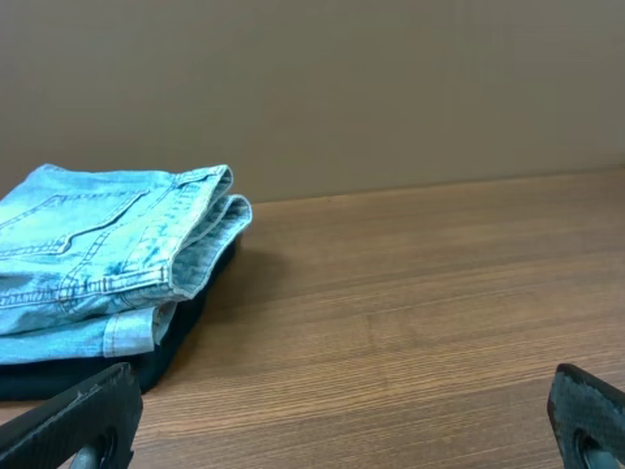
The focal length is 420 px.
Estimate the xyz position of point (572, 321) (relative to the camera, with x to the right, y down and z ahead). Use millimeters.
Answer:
(233, 78, 358)

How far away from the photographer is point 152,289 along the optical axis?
30.6 centimetres

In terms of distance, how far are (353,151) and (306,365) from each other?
0.35m

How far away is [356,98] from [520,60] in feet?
0.78

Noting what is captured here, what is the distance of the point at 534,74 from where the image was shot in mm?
575

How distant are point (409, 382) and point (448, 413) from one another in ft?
0.12

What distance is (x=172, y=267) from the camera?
0.32m

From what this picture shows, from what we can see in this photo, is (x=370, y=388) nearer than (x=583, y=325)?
Yes

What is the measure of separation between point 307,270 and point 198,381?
0.556 ft

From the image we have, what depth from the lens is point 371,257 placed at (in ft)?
1.56

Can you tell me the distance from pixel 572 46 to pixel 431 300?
0.44 m

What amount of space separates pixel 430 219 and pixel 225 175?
0.27 metres

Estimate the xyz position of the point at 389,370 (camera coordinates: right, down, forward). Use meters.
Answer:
(0.061, 0.107, 0.327)

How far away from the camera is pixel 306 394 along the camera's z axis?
316 mm

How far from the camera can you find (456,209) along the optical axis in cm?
56.7

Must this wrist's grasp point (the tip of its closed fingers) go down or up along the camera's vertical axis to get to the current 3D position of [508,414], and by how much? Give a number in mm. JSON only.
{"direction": "down", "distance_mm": 92}

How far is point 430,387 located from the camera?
310 mm

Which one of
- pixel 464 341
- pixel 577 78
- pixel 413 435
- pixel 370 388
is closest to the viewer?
pixel 413 435

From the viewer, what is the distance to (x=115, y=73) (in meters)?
0.52

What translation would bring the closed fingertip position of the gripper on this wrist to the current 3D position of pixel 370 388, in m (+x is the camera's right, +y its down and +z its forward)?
(0.037, 0.082, 0.219)

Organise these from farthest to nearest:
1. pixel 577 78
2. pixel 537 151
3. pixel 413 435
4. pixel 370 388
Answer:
pixel 537 151 > pixel 577 78 > pixel 370 388 > pixel 413 435

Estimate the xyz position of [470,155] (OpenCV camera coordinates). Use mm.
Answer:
(242, -120, 627)

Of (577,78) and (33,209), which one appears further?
(577,78)

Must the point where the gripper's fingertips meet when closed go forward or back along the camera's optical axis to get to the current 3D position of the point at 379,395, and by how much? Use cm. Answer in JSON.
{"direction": "forward", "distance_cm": 21.3}

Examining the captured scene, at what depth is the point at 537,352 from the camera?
1.081 ft

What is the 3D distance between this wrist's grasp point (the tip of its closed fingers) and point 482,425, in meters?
0.23

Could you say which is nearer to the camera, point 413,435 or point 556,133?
point 413,435
